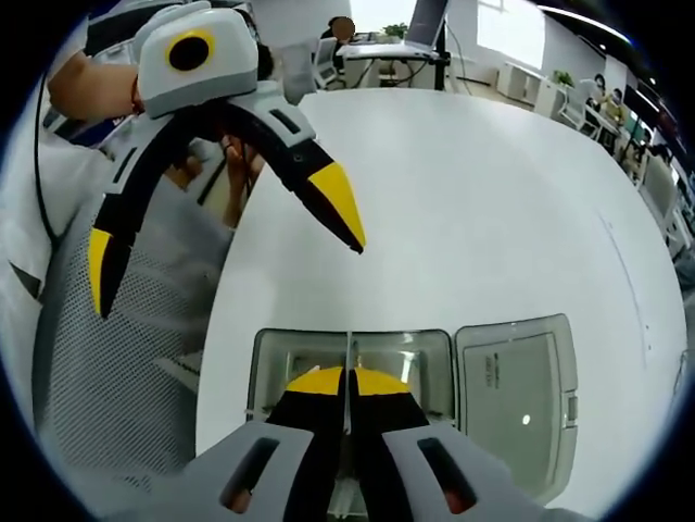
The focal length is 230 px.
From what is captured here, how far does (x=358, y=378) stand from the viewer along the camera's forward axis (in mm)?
93

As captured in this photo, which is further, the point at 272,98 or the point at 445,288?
the point at 445,288

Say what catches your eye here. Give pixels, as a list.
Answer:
- thin clear divider (350, 348)

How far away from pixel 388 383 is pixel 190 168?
1941 millimetres

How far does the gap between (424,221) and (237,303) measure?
19.9cm

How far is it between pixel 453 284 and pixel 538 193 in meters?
0.226

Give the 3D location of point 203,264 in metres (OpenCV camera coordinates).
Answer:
(-0.154, -0.001, 0.210)

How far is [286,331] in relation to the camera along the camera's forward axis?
130mm

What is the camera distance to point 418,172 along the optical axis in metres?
0.265

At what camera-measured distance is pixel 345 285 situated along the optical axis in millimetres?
194

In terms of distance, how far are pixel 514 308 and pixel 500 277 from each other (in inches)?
1.27

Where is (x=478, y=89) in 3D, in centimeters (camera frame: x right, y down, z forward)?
(228.2, -309.6, 265.2)

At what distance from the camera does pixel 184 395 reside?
0.502 ft

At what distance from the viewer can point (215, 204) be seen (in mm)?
1460

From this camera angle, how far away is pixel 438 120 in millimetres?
352

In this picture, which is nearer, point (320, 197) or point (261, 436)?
point (261, 436)

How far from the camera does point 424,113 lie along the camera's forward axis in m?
0.369

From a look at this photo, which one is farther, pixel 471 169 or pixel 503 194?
pixel 471 169
